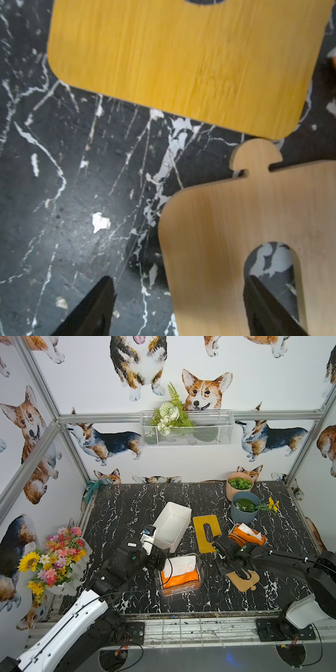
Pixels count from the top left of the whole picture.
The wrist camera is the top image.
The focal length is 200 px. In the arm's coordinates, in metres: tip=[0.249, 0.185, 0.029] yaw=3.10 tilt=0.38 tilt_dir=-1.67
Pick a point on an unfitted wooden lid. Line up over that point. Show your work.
Unfitted wooden lid: at (288, 213)
Where the gripper would land: (180, 277)
Gap right in the image ≈ 0.054 m
Gap up in the image ≈ 0.031 m
Image right, in the arm's axes = (cos(yaw), sin(yaw)) = (cos(3.10), sin(3.10)) = (-0.999, 0.042)
Image up, in the arm's axes = (-sin(yaw), cos(yaw)) = (-0.042, -0.999)
Move = gap right × image right + gap up × image up = 0.054 × (-0.999, 0.042) + 0.031 × (-0.042, -0.999) = (-0.055, -0.029) m
Target = tip + move = (0.249, 0.185) + (-0.055, -0.029) = (0.194, 0.156) m
Length of the move = √((-0.055)² + (-0.029)²) = 0.062 m
Lined up before moving (within 0.02 m)? 0.062 ≥ 0.02, so no
